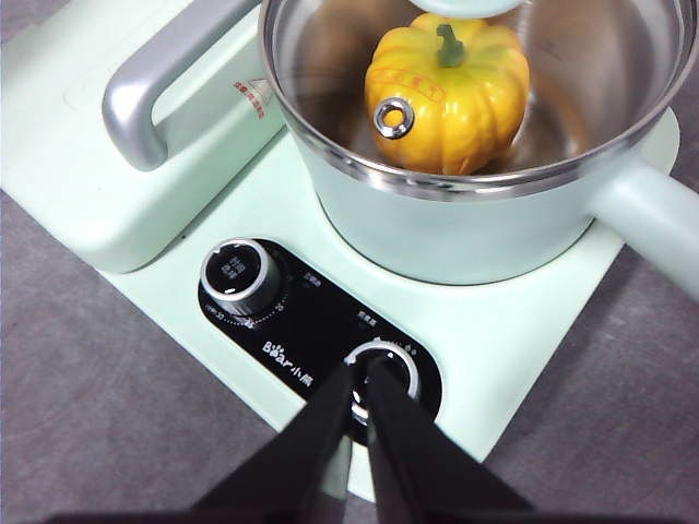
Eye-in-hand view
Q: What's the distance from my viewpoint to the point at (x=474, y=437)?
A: About 0.206 metres
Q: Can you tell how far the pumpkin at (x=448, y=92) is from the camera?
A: About 0.212 metres
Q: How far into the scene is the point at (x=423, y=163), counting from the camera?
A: About 0.224 metres
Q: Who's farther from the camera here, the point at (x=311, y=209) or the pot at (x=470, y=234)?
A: The point at (x=311, y=209)
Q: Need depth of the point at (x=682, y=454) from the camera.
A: About 0.242 metres
